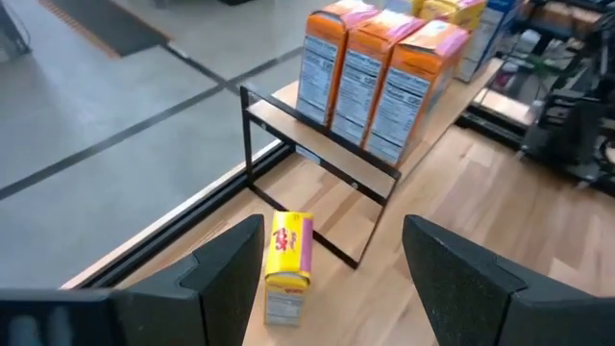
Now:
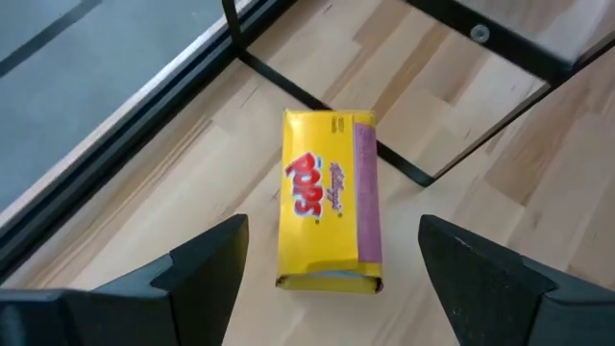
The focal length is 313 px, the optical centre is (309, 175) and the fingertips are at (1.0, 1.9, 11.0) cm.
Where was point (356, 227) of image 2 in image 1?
[300, 256]
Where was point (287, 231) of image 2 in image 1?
[271, 256]
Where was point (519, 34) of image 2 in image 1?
[367, 186]
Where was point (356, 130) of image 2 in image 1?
[304, 220]
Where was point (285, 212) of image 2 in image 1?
[271, 249]
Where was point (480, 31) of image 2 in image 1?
[354, 184]
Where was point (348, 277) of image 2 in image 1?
[295, 277]
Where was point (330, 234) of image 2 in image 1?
[288, 258]
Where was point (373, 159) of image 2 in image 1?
[311, 232]
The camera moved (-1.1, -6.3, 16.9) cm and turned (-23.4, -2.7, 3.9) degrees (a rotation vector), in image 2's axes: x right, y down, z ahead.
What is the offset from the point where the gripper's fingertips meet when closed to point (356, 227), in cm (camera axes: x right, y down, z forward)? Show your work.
Match in image 1: (300, 256)
Lens distortion: small
Without the rotation = (300, 256) rotated by (23.4, 2.7, -3.9) degrees = (316, 126)
Shift in y = 126 - 227 = -101 px
Pixels from centre = 126 - 175 = -49 px
Depth = (focal length × move down - pixels from centre × move ahead) / shift = (313 × (-6.3) - (-49) × 16.9) / (-101) = (-1971.9 - (-828.1)) / (-101) = -1143.8 / (-101) = 11.3 cm
Right of the camera = (x - centre x) × depth / focal length = (356 - 309) × 11.3 / 313 = 1.7 cm
Down from the camera = (y - centre y) × depth / focal length = (227 - 175) × 11.3 / 313 = 1.9 cm
Offset = (right, down, depth) - fingertips = (1.7, 1.9, 11.3) - (1.0, 1.9, 11.0) = (0.7, 0.0, 0.3) cm
Between the fingers? yes
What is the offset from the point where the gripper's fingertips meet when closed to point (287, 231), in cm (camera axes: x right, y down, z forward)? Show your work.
Match in image 1: (271, 256)
Lens distortion: small
Without the rotation = (271, 256) rotated by (23.4, 2.7, -3.9) degrees = (288, 128)
Shift in y = 128 - 231 = -103 px
Pixels from centre = 128 - 175 = -47 px
Depth = (focal length × move down - pixels from centre × move ahead) / shift = (313 × (-6.3) - (-47) × 16.9) / (-103) = (-1971.9 - (-794.3)) / (-103) = -1177.6 / (-103) = 11.4 cm
Right of the camera = (x - centre x) × depth / focal length = (287 - 309) × 11.4 / 313 = -0.8 cm
Down from the camera = (y - centre y) × depth / focal length = (231 - 175) × 11.4 / 313 = 2.0 cm
Offset = (right, down, depth) - fingertips = (-0.8, 2.0, 11.4) - (1.0, 1.9, 11.0) = (-1.8, 0.1, 0.4) cm
Between the fingers? yes
